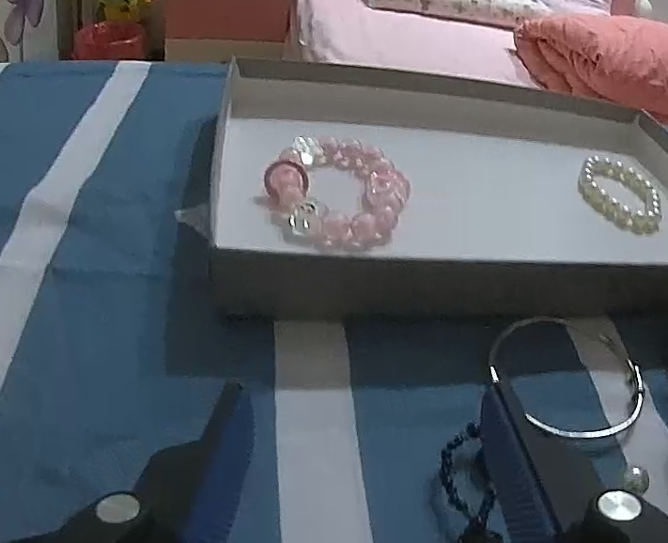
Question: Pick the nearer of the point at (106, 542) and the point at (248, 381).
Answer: The point at (106, 542)

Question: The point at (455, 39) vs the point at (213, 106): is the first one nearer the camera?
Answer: No

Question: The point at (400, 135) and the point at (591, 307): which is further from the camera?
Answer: The point at (400, 135)

